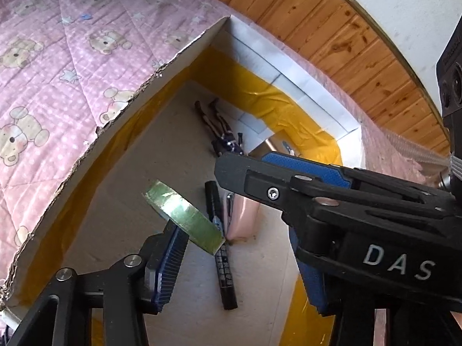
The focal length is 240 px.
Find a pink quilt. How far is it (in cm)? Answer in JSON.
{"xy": [45, 59], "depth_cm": 21.0}
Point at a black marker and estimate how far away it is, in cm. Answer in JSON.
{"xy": [213, 199], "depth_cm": 24.6}
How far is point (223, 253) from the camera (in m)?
0.219
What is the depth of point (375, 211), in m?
0.059
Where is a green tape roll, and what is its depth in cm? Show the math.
Pixel: (173, 207)
Edge pixels: (177, 225), (194, 206)
Span in pixels = sqrt((194 - 177)^2 + (225 - 206)^2) = 25 px
True span ≈ 1.1 cm
Distance from the camera = focal length * true span / span in pixels = 240 * 1.1 / 25 = 10.6 cm
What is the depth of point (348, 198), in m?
0.074
